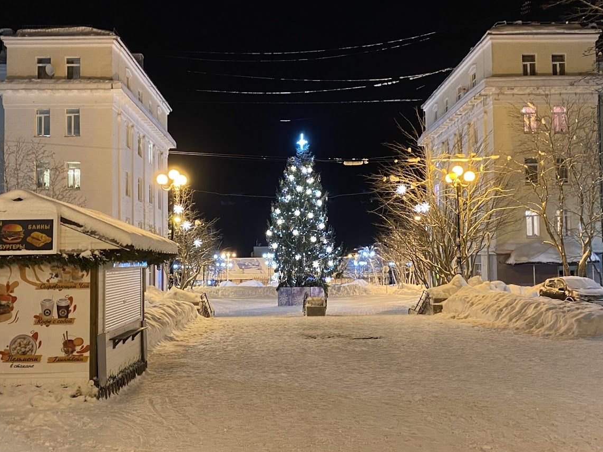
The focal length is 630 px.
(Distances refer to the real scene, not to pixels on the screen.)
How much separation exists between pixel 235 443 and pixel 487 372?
5.58m

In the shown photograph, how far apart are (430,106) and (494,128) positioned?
15481 mm

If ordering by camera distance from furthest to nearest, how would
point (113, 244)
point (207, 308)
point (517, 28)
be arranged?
point (517, 28), point (207, 308), point (113, 244)

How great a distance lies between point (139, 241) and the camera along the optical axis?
8.84m

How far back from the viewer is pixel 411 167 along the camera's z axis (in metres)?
34.7

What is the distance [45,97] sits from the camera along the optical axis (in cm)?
3927

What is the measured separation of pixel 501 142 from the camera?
134ft

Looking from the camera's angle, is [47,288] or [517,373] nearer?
[47,288]

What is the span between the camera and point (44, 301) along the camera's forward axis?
844cm

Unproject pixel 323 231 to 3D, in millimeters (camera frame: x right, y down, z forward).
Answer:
(1554, 362, 44640)

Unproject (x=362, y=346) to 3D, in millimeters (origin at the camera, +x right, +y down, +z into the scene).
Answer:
(1387, 2735, 14170)

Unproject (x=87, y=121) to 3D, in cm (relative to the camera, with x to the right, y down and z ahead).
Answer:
(-1337, -649, 3909)

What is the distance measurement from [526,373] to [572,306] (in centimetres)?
645

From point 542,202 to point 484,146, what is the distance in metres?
7.90

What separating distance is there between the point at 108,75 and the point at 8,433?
35.4 meters

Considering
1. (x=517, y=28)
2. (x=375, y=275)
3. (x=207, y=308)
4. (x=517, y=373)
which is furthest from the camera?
(x=375, y=275)

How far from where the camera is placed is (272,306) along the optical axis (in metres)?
37.2

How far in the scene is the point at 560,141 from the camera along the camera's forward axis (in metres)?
36.4

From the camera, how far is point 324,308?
24.6 meters

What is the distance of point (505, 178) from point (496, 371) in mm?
28062

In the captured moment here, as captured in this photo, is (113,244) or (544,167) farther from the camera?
(544,167)

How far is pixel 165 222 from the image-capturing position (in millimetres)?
52058
